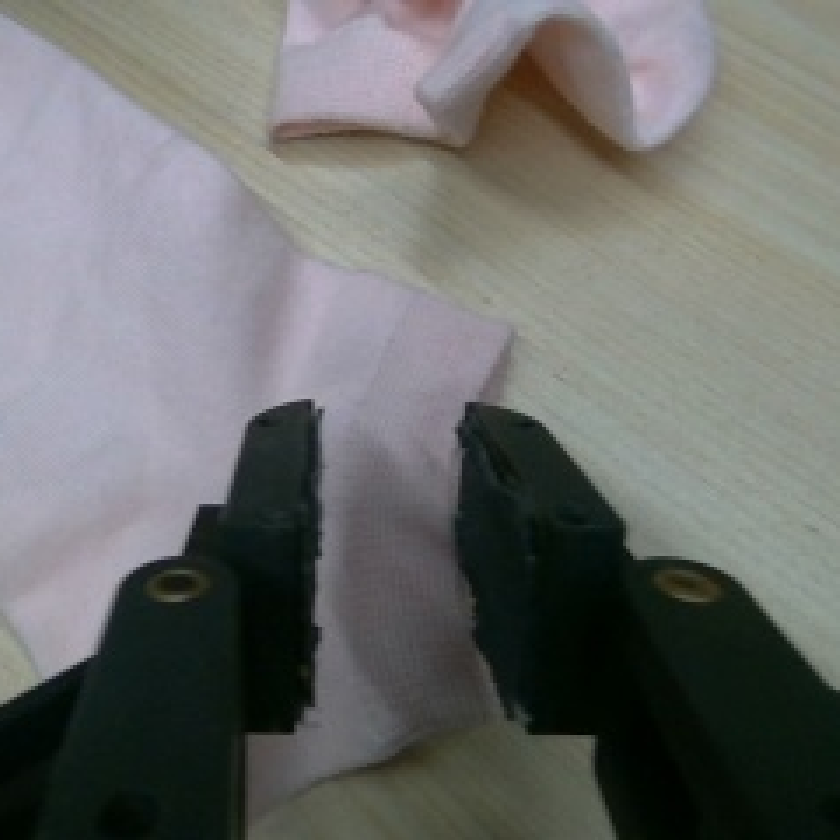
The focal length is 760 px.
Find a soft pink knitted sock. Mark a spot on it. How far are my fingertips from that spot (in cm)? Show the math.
Where the fingertips would meet: at (384, 464), depth ≈ 11.2 cm
Soft pink knitted sock: at (393, 64), depth ≈ 14.2 cm
Ahead = object depth - fingertip depth = 14.2 - 11.2 = 3.0 cm
Right of the fingertips ≈ 0.4 cm
Down from the fingertips ≈ -7.3 cm
Straight-line distance = sqrt(ahead^2 + right^2 + down^2) = sqrt(3.0^2 + 0.4^2 + (-7.3)^2) = 7.9 cm
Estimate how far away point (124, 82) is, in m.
0.16
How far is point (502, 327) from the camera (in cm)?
13.0
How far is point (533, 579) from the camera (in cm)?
7.1
